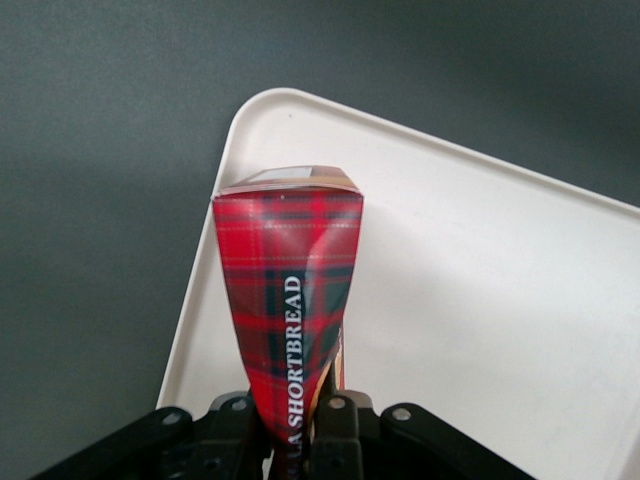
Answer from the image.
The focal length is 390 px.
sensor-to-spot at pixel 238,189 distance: 96 millimeters
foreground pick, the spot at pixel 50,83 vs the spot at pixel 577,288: The spot at pixel 50,83
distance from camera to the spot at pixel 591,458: 309 millimeters
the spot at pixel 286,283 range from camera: 94 millimeters
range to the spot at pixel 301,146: 248 millimeters
